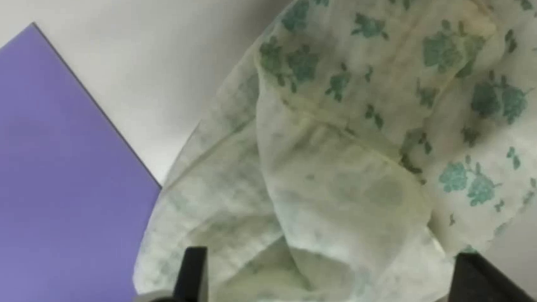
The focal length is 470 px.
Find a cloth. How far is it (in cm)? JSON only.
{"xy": [391, 127], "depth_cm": 18.0}
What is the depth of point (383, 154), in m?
0.173
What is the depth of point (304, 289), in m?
0.178
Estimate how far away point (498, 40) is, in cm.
19.0
